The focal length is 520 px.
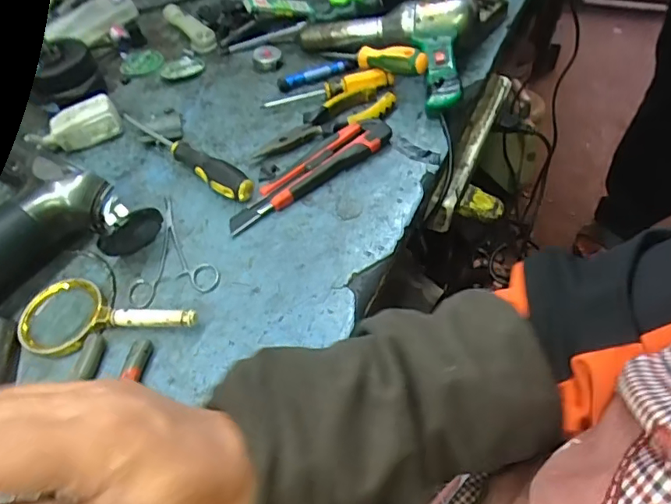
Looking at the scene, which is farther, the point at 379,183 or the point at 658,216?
the point at 658,216

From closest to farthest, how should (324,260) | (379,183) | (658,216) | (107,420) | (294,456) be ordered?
1. (107,420)
2. (294,456)
3. (324,260)
4. (379,183)
5. (658,216)

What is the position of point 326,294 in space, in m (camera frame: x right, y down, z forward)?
(-0.008, 0.035, 0.428)

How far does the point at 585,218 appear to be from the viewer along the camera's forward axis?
1.474 metres

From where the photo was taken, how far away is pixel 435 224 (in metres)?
0.552

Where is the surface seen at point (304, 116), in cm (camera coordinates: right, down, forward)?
(-3.3, -14.1, 54.8)

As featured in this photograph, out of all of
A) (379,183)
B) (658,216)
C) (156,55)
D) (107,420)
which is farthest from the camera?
(658,216)

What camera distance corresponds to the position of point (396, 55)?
0.572 meters

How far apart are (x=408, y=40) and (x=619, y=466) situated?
52.1 centimetres

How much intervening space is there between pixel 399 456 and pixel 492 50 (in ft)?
1.757

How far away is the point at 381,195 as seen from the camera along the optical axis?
49.2cm

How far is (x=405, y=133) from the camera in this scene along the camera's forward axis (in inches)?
21.39

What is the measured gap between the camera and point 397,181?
498mm

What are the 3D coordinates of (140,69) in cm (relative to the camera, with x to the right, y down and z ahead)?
(-24.5, -23.0, 66.0)

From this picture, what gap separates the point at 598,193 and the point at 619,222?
114 mm

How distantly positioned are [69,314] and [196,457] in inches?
10.80

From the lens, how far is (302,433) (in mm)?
250

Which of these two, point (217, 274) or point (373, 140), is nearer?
point (217, 274)

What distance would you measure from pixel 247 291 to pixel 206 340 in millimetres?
53

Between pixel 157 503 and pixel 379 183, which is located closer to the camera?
pixel 157 503

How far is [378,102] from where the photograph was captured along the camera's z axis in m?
0.556

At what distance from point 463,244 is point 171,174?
1.010 metres

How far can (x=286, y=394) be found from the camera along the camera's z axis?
0.872 ft
